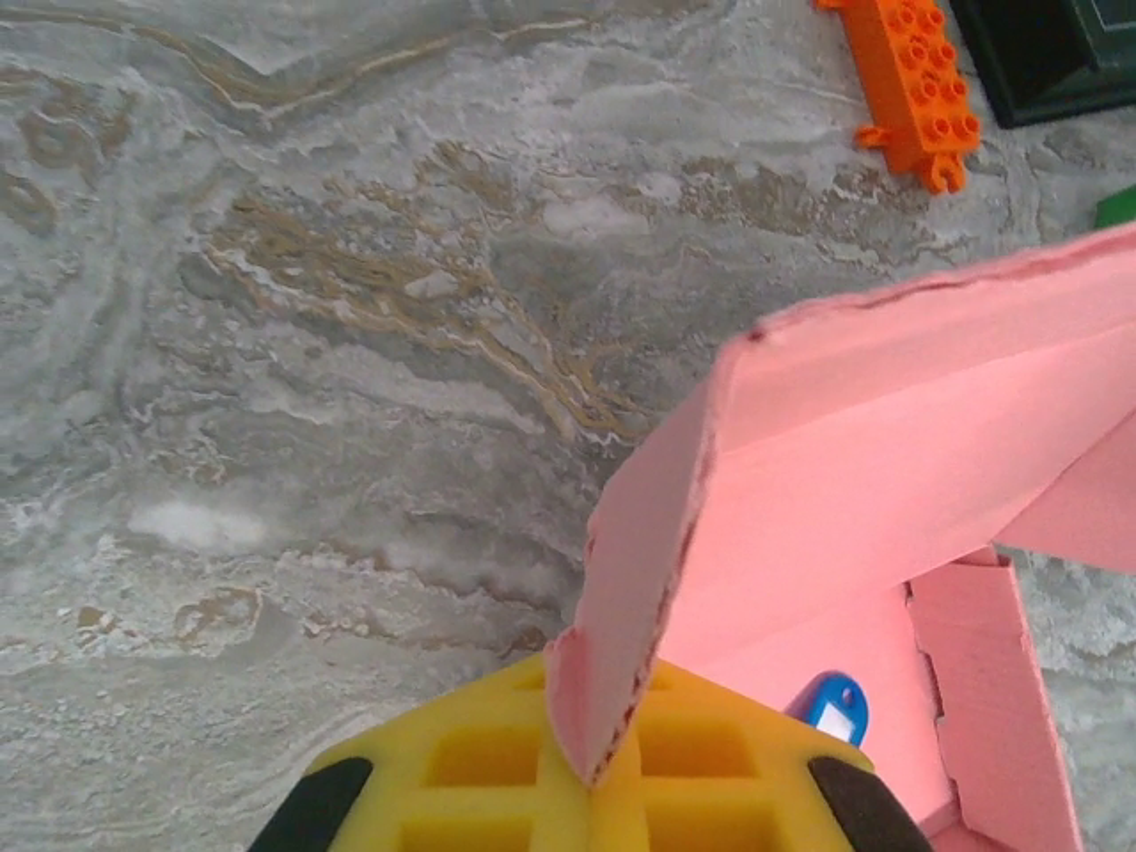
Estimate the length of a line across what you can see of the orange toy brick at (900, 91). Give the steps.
True span ~ 3.9 cm
Endpoints: (866, 102), (961, 73)
Span in the image = sqrt((961 - 866)**2 + (102 - 73)**2) = 99 px
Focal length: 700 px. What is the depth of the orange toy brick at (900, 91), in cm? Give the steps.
Depth = focal length * true span / span in the image = 700 * 3.9 / 99 = 27.6 cm
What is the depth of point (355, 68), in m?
0.23
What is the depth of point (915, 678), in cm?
24.5
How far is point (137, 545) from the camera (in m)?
0.18
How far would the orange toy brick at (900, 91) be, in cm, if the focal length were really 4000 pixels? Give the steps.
Depth = focal length * true span / span in the image = 4000 * 3.9 / 99 = 157.6 cm
